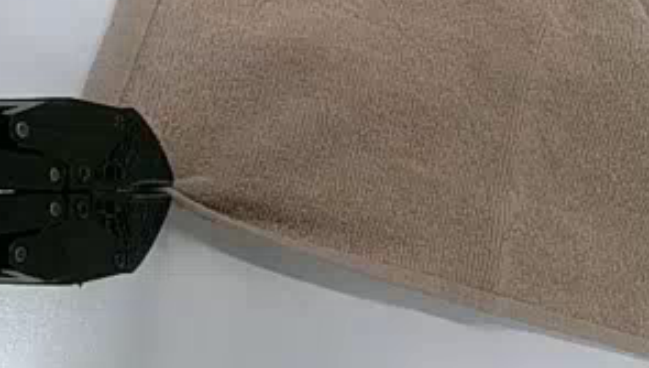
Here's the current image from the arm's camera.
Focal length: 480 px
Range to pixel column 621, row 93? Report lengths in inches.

9.6 in.

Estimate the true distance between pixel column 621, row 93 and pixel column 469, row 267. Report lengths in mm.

124 mm.

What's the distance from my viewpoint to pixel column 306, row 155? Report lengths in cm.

20.8 cm.

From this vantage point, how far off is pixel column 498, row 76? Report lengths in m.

0.240 m.

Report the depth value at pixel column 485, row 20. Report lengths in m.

0.244 m.

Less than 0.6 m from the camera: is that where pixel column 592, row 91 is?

Yes.

